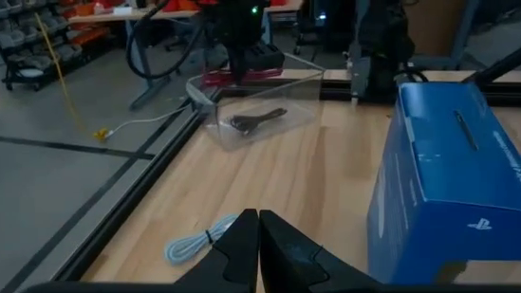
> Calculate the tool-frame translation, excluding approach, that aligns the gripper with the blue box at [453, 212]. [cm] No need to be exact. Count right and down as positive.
(12, 3)
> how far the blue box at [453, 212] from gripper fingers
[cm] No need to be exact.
14
